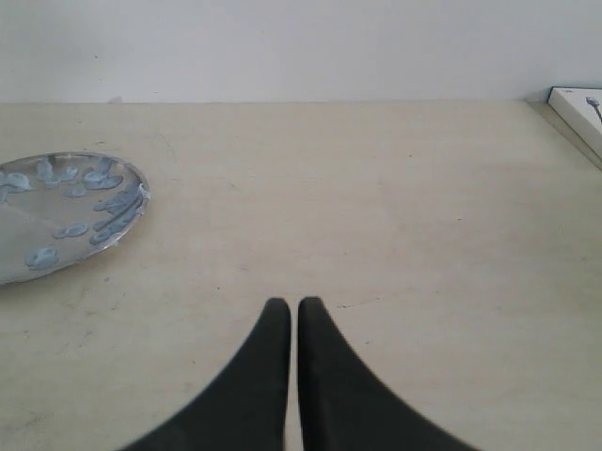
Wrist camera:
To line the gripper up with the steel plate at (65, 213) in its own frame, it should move 21.7 centimeters left and 8.9 centimeters down.
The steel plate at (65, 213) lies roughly 39.0 centimeters from the fingertips.
